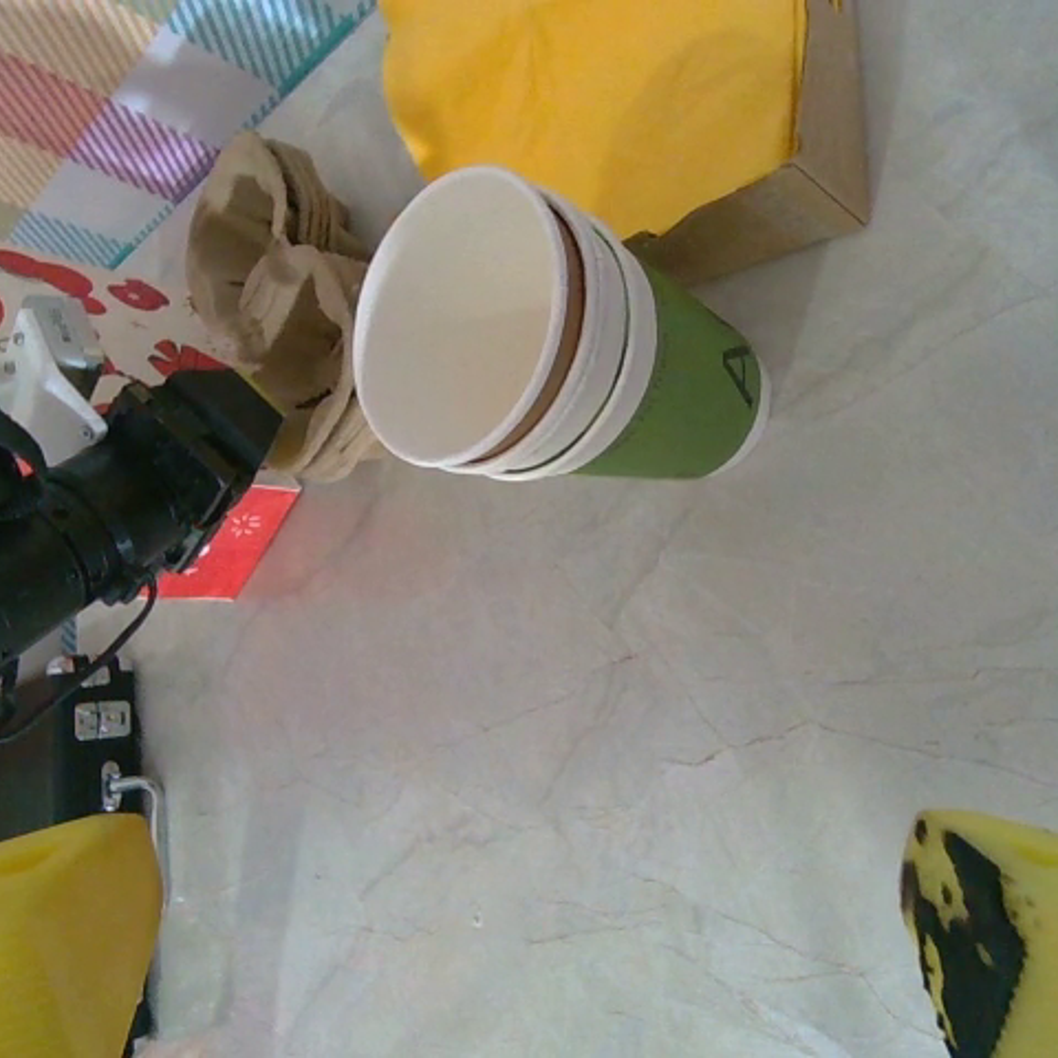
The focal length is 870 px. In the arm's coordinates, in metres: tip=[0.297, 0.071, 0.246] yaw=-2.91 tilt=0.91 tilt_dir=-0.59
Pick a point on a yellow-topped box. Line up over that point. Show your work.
Yellow-topped box: at (591, 89)
Spot straight below the gripper: (1034, 730)
Offset right in the picture: about -0.132 m
Offset up in the picture: about 0.261 m
Picture right, in the arm's axes = (cos(yaw), sin(yaw)) = (cos(-2.91), sin(-2.91)) = (-0.973, -0.230)
Picture up, in the arm's axes = (-sin(yaw), cos(yaw)) = (0.230, -0.973)
Move = offset right * picture right + offset up * picture up = -0.132 * (-0.973, -0.230) + 0.261 * (0.230, -0.973) = (0.188, -0.224) m
Goal = tip + move = (0.297, 0.071) + (0.188, -0.224) = (0.485, -0.153) m
Length of the move = sqrt(0.188^2 + (-0.224)^2) = 0.292 m
Lined up before the move (within 0.02 m)? 0.292 >= 0.02, so no
